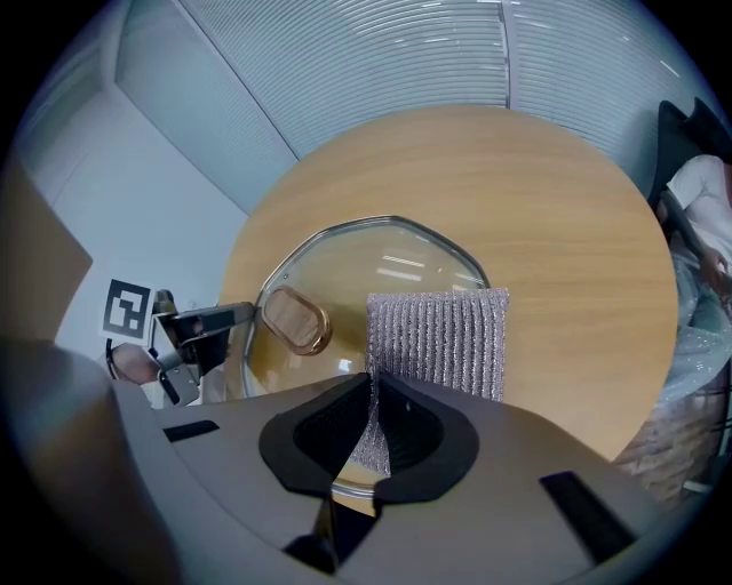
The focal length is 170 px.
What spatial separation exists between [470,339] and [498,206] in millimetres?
174

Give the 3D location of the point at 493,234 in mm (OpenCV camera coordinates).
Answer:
(128, -62, 156)

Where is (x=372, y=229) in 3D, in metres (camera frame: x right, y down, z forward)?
(0.000, -0.082, 0.213)

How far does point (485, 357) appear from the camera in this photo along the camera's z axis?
3.59 inches

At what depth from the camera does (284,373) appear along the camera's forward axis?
6.92 inches

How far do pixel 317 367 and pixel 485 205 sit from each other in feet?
0.872

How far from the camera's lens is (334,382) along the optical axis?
9.1 centimetres

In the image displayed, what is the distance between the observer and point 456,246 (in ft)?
0.515

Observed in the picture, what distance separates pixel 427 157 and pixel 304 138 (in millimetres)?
820

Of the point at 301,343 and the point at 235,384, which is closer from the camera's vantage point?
the point at 301,343

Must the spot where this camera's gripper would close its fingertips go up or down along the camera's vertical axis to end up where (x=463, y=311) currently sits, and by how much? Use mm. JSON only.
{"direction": "up", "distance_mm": 42}

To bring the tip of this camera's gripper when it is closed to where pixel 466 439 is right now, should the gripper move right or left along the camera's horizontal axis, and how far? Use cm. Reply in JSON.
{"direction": "right", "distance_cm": 3.9}

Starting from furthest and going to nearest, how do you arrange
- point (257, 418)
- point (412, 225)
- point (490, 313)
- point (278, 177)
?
point (278, 177) → point (412, 225) → point (490, 313) → point (257, 418)

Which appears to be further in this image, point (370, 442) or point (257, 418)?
point (370, 442)

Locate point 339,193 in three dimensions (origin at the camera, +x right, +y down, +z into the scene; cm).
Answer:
(-6.1, -18.3, 28.9)

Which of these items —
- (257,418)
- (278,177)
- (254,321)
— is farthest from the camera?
(278,177)

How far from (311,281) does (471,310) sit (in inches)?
7.23

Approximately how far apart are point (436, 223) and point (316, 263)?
0.528ft

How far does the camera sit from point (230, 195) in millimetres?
1222

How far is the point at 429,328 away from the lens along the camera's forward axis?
10.3cm

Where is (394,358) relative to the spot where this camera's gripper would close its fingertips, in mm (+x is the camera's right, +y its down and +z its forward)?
(21, -11, 0)

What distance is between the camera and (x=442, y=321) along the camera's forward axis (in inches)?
4.00

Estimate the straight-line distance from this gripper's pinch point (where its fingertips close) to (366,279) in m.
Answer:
0.105

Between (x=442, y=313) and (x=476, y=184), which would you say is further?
(x=476, y=184)

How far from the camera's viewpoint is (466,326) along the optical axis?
98 millimetres

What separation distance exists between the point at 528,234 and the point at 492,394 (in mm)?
164

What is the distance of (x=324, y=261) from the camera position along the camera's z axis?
0.726ft
